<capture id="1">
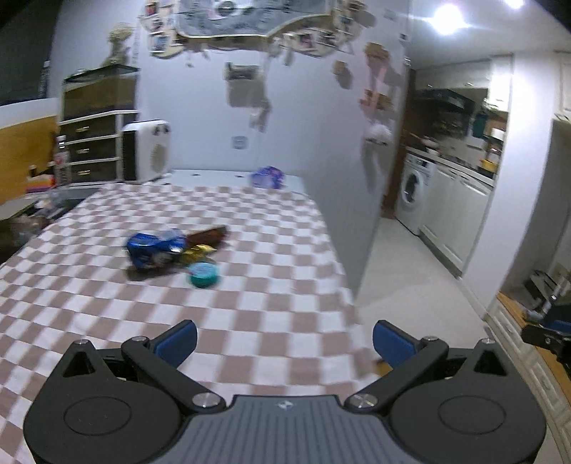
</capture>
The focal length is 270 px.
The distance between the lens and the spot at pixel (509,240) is 130 cm.
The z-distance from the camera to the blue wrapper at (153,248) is 39 cm.
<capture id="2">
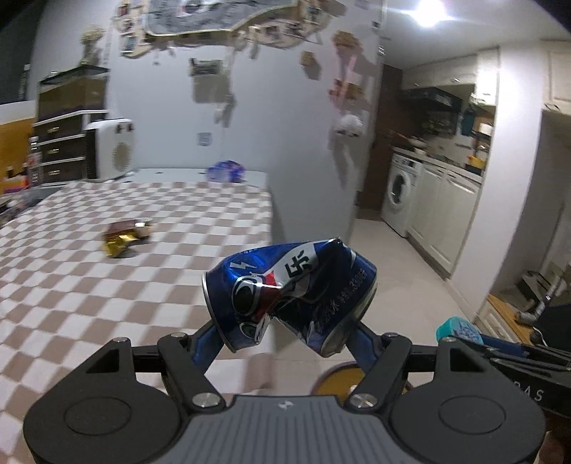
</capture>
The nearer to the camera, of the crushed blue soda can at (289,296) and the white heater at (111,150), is the crushed blue soda can.
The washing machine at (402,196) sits 257 cm from the camera.
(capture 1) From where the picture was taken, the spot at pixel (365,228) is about 124 cm away.
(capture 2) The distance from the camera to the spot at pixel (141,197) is 64 cm.
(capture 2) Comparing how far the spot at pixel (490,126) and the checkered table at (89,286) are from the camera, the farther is the spot at pixel (490,126).
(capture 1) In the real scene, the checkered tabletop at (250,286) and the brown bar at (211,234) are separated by 14 cm, point to point.
